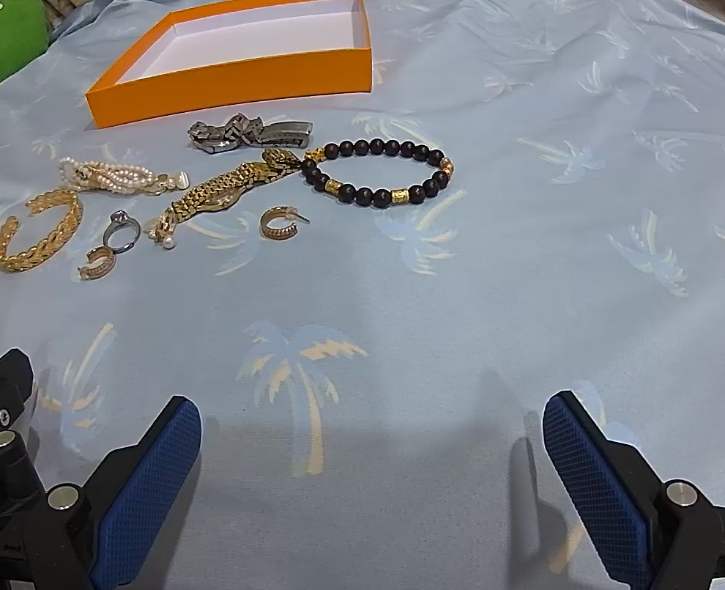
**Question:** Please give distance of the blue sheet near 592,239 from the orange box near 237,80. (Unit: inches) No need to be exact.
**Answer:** 9 in

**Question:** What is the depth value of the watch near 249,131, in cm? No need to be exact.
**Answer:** 23 cm

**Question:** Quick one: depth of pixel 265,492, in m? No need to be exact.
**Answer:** 0.12 m

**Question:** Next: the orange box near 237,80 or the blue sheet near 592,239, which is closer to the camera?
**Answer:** The blue sheet

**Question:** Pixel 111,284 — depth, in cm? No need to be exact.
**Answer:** 18 cm

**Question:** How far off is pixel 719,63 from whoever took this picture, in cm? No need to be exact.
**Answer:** 35 cm

